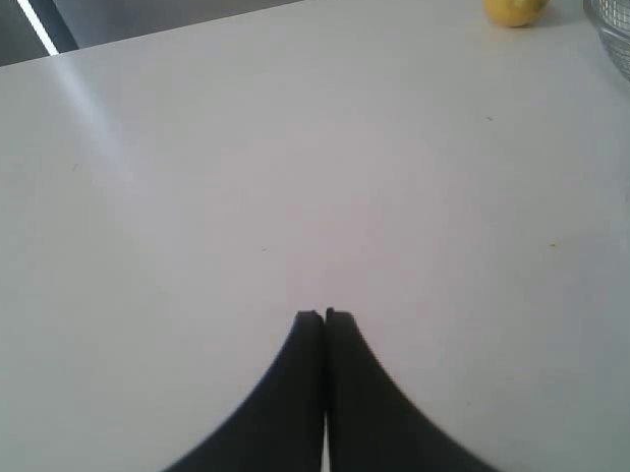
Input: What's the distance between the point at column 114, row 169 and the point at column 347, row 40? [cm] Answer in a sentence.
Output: The point at column 347, row 40 lies at a distance from the point at column 114, row 169 of about 28.6 centimetres.
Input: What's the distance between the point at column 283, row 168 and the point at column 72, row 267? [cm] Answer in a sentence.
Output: The point at column 72, row 267 lies at a distance from the point at column 283, row 168 of about 16.2 centimetres.
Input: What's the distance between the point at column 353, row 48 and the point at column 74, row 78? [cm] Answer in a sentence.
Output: The point at column 74, row 78 lies at a distance from the point at column 353, row 48 of about 34.5 centimetres.
